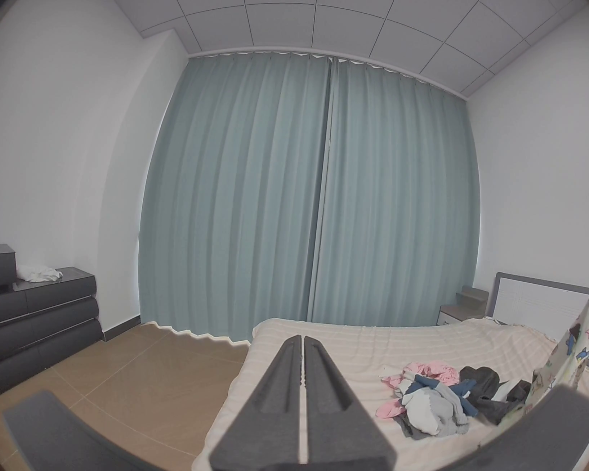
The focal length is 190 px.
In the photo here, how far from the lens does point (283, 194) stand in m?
1.438

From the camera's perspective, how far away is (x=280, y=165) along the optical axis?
4.719 feet

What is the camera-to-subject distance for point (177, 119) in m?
1.450

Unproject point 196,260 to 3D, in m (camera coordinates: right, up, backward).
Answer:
(-0.830, -0.206, -1.455)

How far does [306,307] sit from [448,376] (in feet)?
3.562

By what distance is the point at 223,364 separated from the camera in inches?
45.37

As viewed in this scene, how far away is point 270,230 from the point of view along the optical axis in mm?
1440

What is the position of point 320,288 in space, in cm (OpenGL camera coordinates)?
(20.2, -41.1, -140.4)

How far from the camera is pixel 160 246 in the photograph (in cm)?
144.2

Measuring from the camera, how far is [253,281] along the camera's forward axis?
1457 mm

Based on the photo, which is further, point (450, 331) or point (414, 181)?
point (414, 181)

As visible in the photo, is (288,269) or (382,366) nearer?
(382,366)

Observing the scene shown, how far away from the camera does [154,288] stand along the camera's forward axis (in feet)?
4.772

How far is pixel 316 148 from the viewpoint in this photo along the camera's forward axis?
1.434 metres

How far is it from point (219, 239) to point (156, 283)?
0.781 metres

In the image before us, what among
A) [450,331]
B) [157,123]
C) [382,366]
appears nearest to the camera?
[382,366]

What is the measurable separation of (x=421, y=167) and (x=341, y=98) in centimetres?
96.3

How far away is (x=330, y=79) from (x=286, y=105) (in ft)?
1.791

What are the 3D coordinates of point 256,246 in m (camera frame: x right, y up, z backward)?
(-0.298, -0.088, -1.451)

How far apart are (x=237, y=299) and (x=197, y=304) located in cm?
39.2

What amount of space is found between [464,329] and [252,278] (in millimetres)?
1734

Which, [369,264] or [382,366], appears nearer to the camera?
[382,366]

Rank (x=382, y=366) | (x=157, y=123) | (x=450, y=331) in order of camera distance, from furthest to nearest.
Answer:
(x=157, y=123) > (x=450, y=331) > (x=382, y=366)
